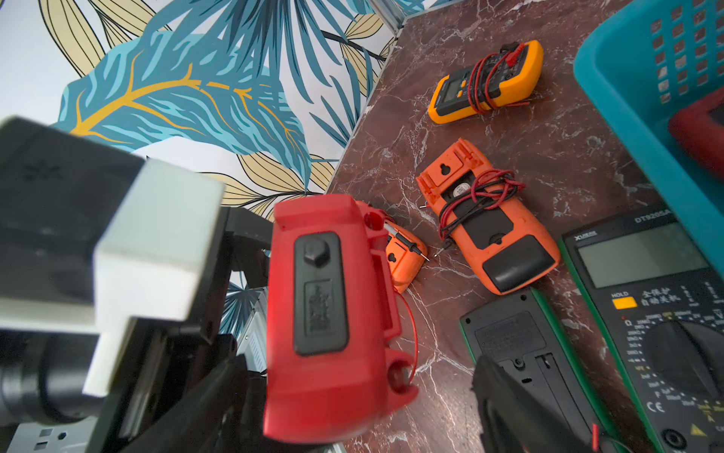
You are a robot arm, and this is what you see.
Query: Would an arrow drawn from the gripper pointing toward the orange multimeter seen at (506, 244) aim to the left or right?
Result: right
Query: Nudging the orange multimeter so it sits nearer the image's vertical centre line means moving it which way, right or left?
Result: left
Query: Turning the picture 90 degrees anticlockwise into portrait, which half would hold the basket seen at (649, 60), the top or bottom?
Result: top
